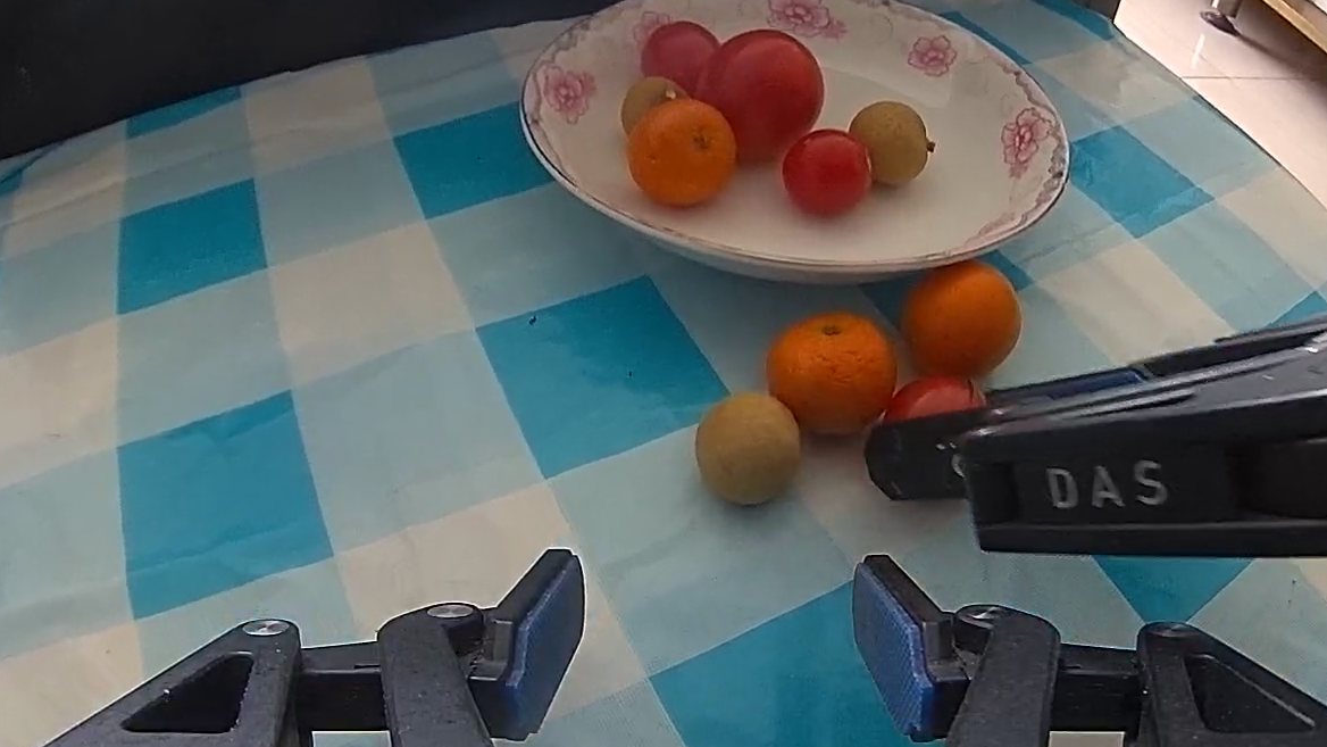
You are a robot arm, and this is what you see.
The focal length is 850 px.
Scanning this photo from top to bottom, which of the small red tomato at pixel (829,165) or the small brownish-green fruit at pixel (748,442) do you reach last?

the small brownish-green fruit

Would the right arm have the shorter reach to the white floral plate at pixel (994,175), if arms stood at the photo's left and right edges?

yes

Suppose the image is mirrored so that its left and right trade places. Is the white floral plate at pixel (994,175) then on the right or left side?

left

